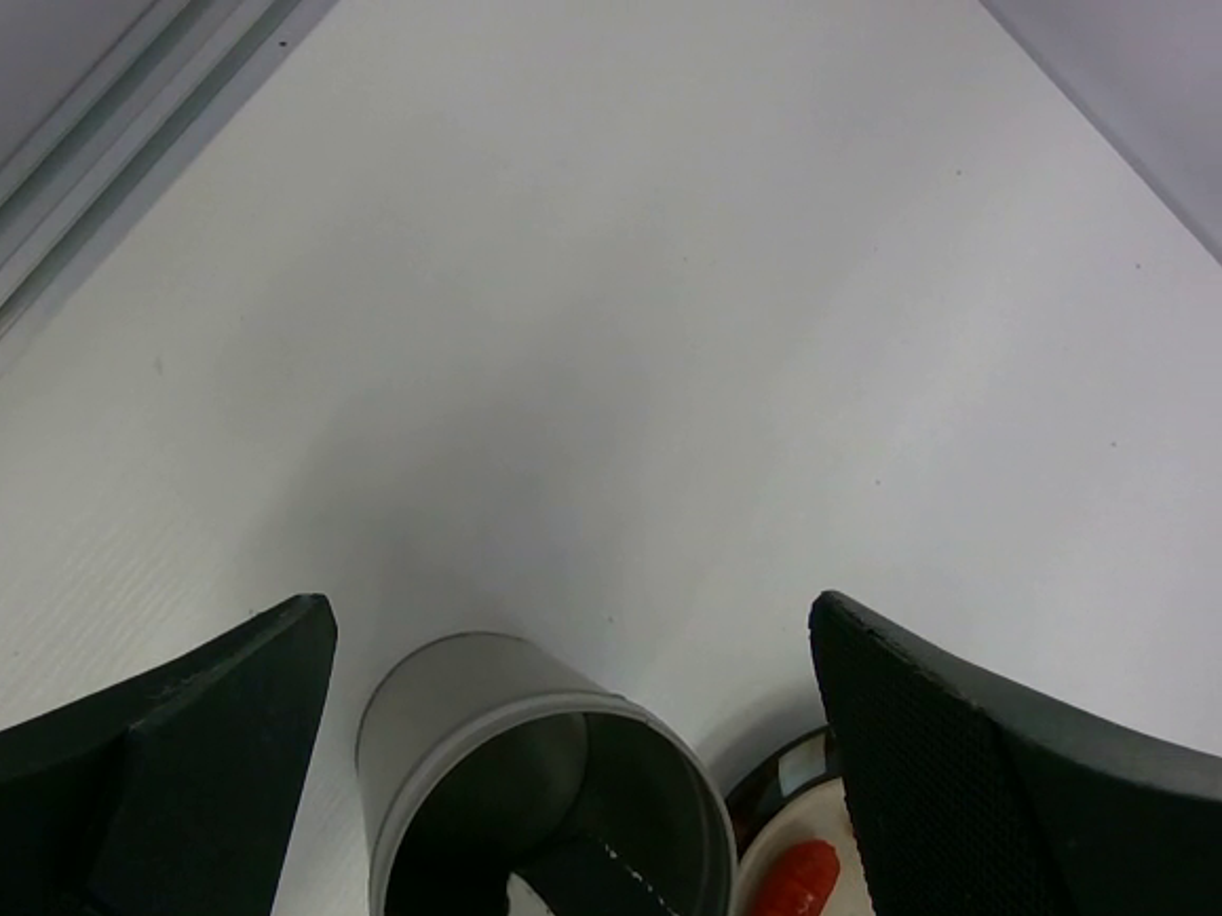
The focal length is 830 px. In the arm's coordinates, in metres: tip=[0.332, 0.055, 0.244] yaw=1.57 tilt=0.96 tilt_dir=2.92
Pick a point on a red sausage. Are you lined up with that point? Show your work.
Red sausage: pixel (794, 891)
Where the gripper would land if lowered vertically: (420, 581)
Gap right in the image ≈ 0.171 m
Gap up in the image ≈ -0.146 m
Image right, in the arm's axes = (cos(yaw), sin(yaw)) = (cos(1.57), sin(1.57)) = (0.001, 1.000)
Image up, in the arm's axes = (-sin(yaw), cos(yaw)) = (-1.000, 0.001)
Move = gap right × image right + gap up × image up = 0.171 × (0.001, 1.000) + (-0.146) × (-1.000, 0.001) = (0.146, 0.171) m
Target = tip + move = (0.332, 0.055) + (0.146, 0.171) = (0.478, 0.226) m
Length of the move = √(0.146² + 0.171²) = 0.225 m
Lined up (within 0.02 m)? 0.225 ≥ 0.02, so no
